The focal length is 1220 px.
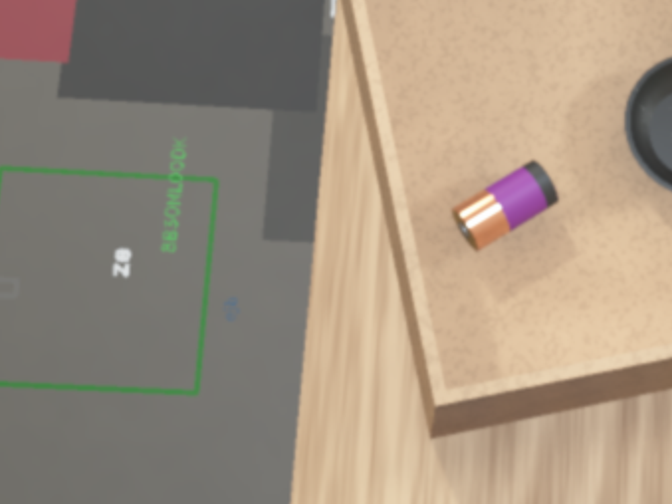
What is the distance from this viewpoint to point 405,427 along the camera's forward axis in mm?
615

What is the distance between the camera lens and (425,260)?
634 mm

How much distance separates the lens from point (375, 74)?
537mm

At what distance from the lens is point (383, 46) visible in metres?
0.667

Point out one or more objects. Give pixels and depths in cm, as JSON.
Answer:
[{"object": "battery", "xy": [504, 205], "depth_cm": 61.3}]

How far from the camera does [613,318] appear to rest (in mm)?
620

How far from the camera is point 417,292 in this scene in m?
0.510

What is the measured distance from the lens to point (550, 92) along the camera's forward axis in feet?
2.149

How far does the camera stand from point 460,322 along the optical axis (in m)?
0.625
